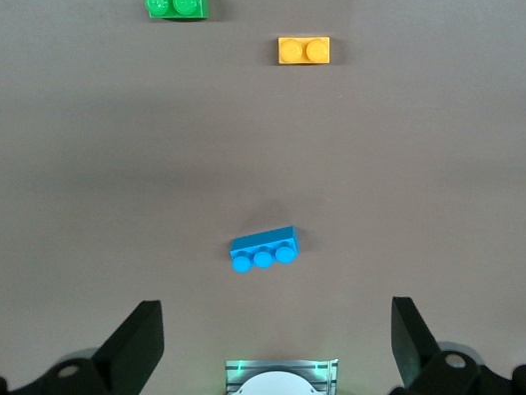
**If the photo were rotated 90 degrees clockwise, would the green brick @ (164, 2) appear below or above the small orange-yellow two-stud plastic brick @ (294, 49)?**
above

**Suppose the small orange-yellow two-stud plastic brick @ (294, 49) gets carried past the green brick @ (164, 2) to its far side. Would it go left or right across the image?**
left

